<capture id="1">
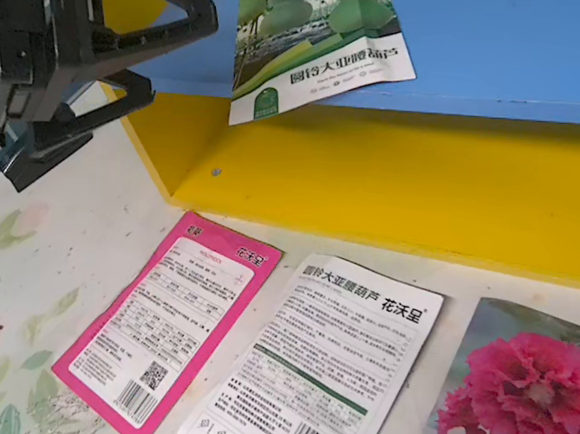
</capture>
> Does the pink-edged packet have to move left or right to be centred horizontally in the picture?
right
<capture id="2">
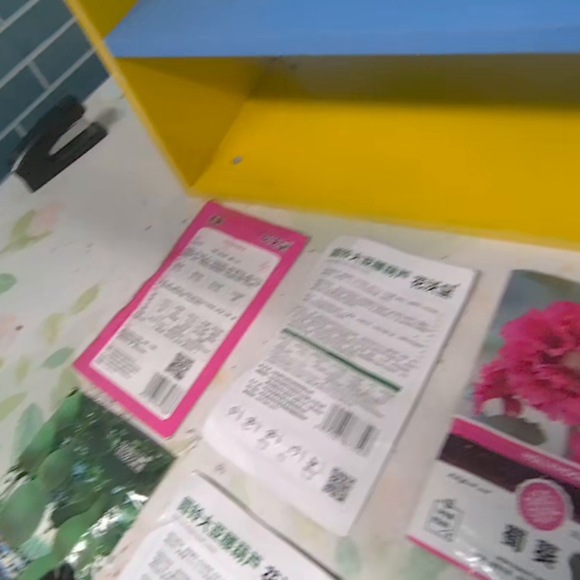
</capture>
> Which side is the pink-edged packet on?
left
